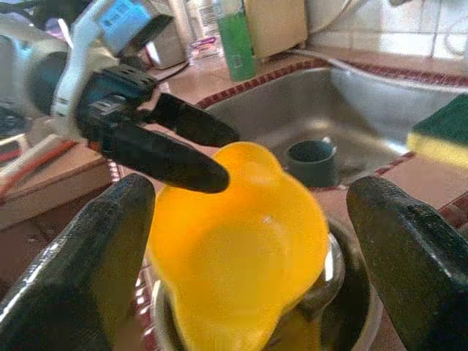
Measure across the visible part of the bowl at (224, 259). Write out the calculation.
Physical span ≈ 10.4 cm
Edge pixels: (170, 296), (315, 199)
Span in pixels = √((315 − 170)² + (296 − 199)²) = 174 px
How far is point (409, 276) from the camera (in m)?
0.067
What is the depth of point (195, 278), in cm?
18.3
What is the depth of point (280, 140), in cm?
68.6
